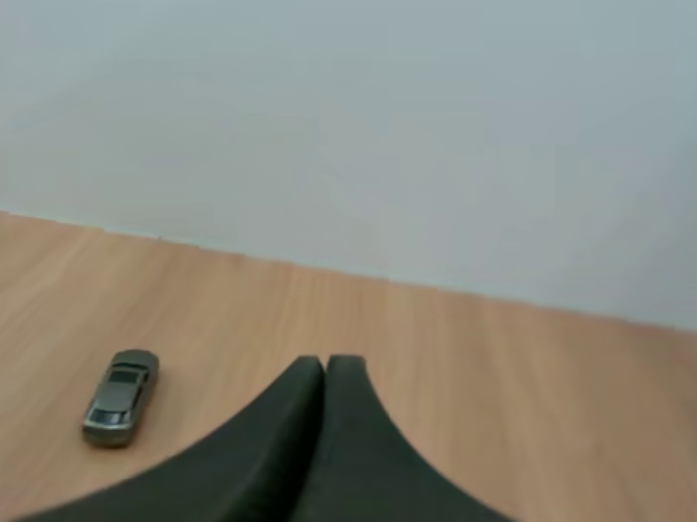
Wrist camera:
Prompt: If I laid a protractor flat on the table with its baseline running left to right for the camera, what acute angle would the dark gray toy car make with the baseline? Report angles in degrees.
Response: 89

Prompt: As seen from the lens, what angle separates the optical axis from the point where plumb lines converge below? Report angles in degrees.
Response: 62

